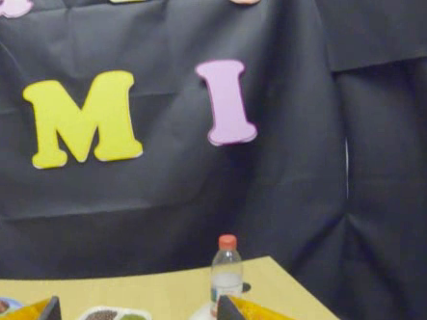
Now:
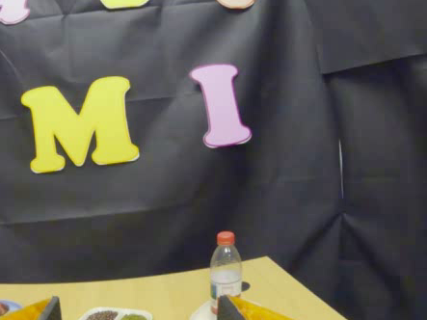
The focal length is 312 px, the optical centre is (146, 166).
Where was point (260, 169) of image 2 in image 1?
[265, 168]
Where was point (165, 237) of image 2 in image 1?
[167, 235]
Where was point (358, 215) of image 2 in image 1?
[362, 216]
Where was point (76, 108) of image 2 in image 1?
[79, 103]
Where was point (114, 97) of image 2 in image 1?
[117, 92]
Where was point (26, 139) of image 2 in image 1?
[28, 134]
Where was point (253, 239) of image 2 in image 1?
[255, 238]
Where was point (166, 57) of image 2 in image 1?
[171, 52]
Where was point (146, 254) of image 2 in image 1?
[147, 252]
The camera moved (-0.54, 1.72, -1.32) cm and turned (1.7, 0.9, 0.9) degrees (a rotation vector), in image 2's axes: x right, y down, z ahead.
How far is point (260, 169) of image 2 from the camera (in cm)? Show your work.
Match in image 1: (265, 168)
Lens distortion: too large to triangulate
Estimated depth: about 103.5 cm
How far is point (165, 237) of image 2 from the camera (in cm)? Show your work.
Match in image 1: (167, 235)
Lens distortion: too large to triangulate
Estimated depth: about 99.4 cm
